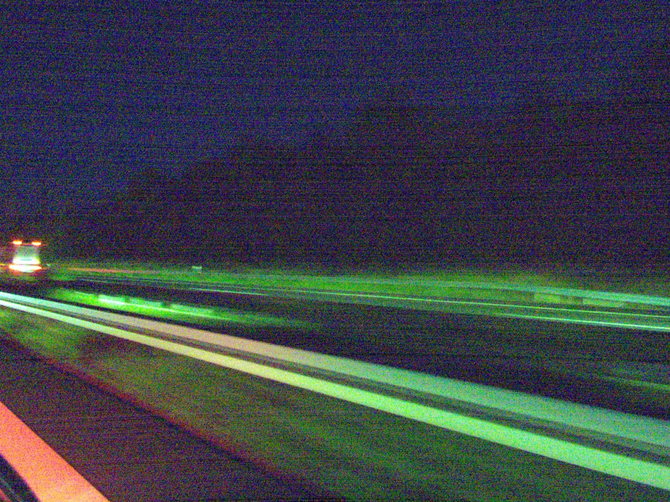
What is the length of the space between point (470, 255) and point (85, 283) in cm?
2103

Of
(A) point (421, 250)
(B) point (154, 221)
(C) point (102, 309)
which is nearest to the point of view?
(C) point (102, 309)

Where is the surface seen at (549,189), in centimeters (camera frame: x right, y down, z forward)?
(1221, -340, 2416)

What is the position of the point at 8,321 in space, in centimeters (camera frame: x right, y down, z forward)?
(-728, 153, 910)

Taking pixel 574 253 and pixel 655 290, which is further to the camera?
pixel 574 253

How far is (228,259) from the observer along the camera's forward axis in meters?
42.3

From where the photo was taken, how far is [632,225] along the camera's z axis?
22.2 m

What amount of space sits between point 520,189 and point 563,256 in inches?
244

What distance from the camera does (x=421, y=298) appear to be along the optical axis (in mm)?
20179

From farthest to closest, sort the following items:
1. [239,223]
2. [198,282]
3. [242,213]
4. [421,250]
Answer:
[239,223]
[242,213]
[198,282]
[421,250]

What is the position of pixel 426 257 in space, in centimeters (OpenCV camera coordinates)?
(620, 41, 2846)

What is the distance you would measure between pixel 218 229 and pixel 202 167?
1688 cm

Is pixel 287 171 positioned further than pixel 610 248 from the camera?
Yes

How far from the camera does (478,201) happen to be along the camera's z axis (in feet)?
85.1

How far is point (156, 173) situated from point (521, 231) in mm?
55724

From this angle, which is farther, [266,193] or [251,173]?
[251,173]

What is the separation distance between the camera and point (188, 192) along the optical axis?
56.3 metres

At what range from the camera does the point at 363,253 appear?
31.8 m

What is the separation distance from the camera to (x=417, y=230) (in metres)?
29.3

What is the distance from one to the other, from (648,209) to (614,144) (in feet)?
12.2

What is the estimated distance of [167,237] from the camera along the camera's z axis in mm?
50202

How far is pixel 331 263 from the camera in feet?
111

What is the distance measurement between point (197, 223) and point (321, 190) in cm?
1704
